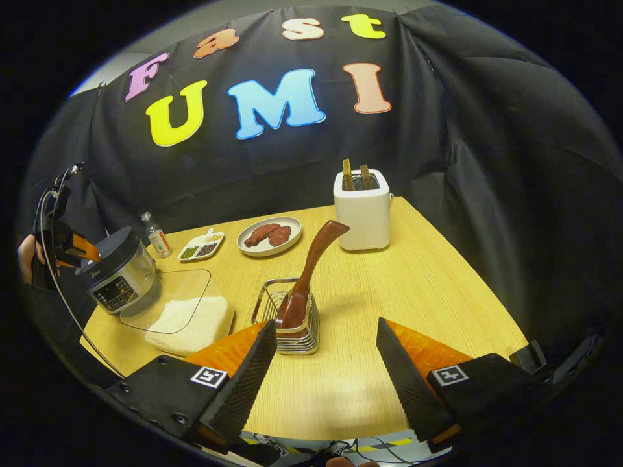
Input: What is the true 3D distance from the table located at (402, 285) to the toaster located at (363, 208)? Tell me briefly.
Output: Close to 7.6 inches.
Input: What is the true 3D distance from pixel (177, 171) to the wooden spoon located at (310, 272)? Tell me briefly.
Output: Close to 33.0 inches.
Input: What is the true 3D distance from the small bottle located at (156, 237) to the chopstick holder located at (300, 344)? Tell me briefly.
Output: Close to 27.0 inches.
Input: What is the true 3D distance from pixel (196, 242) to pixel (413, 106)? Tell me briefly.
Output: Close to 41.5 inches.
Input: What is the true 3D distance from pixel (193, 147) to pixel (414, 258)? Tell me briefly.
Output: Close to 35.9 inches.
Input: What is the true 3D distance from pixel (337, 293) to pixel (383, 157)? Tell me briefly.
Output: Close to 25.8 inches.
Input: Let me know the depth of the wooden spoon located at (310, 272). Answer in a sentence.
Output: It's roughly 10.8 inches from the lens.
